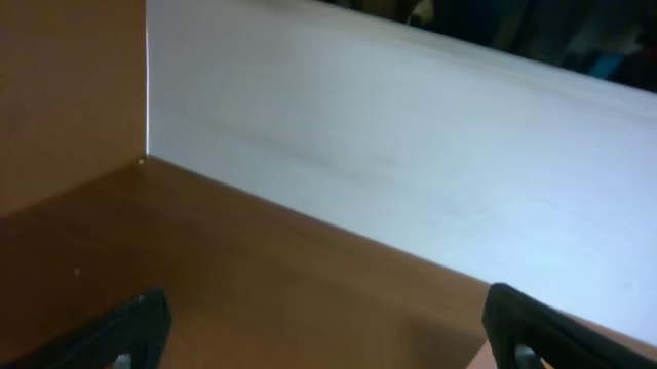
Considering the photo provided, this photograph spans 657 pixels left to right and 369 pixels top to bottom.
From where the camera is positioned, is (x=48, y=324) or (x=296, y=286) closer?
(x=48, y=324)

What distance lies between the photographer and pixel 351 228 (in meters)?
0.685

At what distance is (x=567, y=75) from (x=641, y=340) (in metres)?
0.510

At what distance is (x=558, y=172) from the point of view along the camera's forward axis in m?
0.533

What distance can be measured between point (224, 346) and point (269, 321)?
6.8cm

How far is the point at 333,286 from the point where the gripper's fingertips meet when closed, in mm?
461

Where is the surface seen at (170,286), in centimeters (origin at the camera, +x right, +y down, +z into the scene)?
(-22.3, 14.2, 46.4)

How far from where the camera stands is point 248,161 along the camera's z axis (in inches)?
27.25

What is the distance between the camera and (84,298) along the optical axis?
41.7 cm

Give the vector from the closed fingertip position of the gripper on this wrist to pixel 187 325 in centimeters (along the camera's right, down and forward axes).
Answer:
(-18.0, 14.4, 32.5)

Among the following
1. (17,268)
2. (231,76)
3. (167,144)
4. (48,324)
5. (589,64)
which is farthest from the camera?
(167,144)

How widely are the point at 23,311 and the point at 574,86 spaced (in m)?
0.782

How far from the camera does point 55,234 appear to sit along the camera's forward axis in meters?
0.495

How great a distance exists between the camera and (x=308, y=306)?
491 mm

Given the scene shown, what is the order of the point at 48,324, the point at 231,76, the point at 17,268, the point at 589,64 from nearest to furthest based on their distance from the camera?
the point at 48,324 < the point at 17,268 < the point at 589,64 < the point at 231,76

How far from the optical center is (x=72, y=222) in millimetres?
521

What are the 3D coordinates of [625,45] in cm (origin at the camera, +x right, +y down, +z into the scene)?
(42.4, -20.0, 47.3)

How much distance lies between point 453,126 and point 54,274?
0.619 m

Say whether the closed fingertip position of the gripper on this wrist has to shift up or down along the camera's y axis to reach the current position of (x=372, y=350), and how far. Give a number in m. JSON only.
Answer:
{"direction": "down", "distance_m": 0.191}

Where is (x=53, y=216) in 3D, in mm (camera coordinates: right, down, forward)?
(-440, 50, 525)

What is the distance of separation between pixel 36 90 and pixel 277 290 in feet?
1.545

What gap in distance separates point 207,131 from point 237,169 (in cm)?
9.8

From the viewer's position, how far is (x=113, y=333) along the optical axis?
7.1 centimetres

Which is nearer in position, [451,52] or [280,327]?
[280,327]

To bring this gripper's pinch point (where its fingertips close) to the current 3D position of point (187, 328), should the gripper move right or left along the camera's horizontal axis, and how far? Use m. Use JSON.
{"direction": "left", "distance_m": 0.178}

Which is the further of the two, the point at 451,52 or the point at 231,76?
the point at 231,76

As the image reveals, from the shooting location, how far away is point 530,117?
0.514 m
